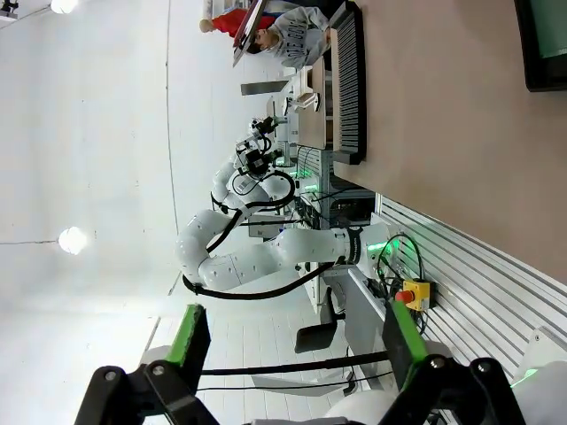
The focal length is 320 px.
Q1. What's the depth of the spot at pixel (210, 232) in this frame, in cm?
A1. 111 centimetres or so.

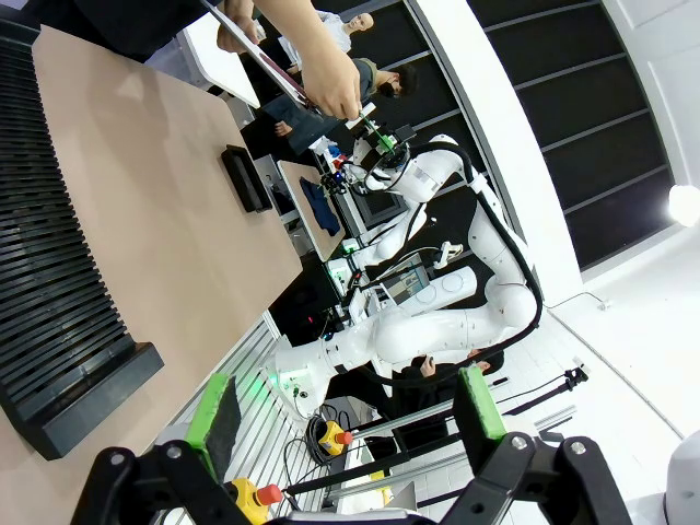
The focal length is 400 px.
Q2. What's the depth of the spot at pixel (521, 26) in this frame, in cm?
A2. 407 centimetres or so.

